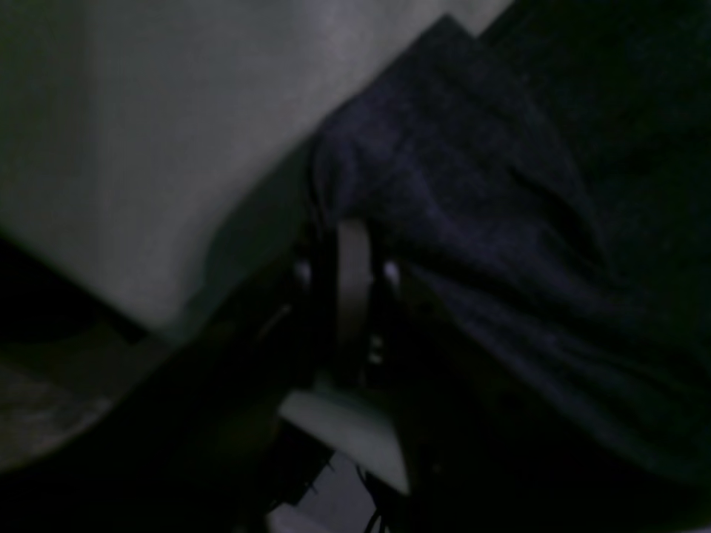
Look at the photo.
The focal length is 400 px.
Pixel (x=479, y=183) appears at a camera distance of 15 centimetres.
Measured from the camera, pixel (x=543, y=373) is 16 centimetres away.
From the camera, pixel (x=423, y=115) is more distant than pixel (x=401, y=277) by 5 centimetres.
